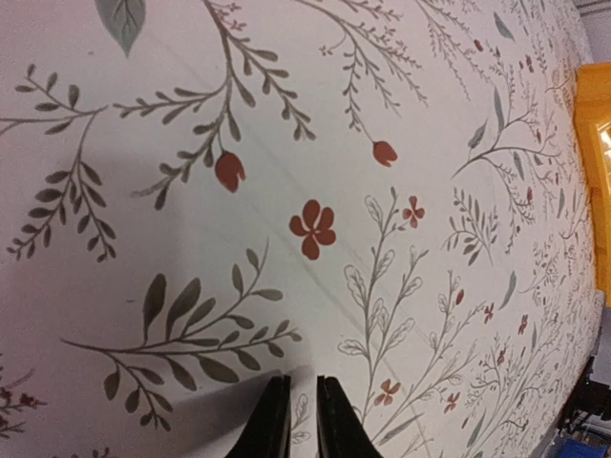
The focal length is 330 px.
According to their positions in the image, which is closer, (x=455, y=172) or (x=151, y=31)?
(x=151, y=31)

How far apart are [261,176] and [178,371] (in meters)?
0.059

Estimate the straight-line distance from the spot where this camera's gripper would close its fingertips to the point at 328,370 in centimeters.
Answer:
1.4

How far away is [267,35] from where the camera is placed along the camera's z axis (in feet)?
0.286

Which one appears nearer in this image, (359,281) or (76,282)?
(76,282)

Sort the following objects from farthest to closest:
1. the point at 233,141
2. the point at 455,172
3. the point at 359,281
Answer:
the point at 455,172 > the point at 359,281 > the point at 233,141

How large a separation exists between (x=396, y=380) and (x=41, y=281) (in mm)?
131

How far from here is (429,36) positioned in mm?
125

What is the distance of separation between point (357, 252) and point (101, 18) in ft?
0.348

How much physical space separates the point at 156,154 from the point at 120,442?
3.26 inches

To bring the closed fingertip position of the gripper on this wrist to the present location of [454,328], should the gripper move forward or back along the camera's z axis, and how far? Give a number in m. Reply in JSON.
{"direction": "forward", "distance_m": 0.049}

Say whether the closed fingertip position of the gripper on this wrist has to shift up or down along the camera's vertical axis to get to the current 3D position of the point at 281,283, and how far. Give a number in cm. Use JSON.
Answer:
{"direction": "up", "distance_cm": 3.4}

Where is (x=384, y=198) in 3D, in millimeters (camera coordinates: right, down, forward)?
(29, -9, 113)

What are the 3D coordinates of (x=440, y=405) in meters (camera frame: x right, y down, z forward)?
(0.073, 0.096, 0.144)

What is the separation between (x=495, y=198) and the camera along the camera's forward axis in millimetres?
155

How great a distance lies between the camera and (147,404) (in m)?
0.075

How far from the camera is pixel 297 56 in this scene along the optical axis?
9.3cm

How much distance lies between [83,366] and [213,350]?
37 millimetres

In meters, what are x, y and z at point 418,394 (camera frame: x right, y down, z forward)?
(0.054, 0.080, 0.132)

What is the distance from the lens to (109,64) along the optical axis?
6.6 centimetres

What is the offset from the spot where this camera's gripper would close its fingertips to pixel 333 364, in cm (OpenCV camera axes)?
(1.0, -0.3, 1.2)

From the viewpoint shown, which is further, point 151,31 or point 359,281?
point 359,281

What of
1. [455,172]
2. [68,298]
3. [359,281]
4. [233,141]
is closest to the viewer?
[68,298]

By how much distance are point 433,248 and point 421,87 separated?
0.068 meters

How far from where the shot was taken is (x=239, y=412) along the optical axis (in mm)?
89

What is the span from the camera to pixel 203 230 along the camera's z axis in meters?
0.082

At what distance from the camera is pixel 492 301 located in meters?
0.161
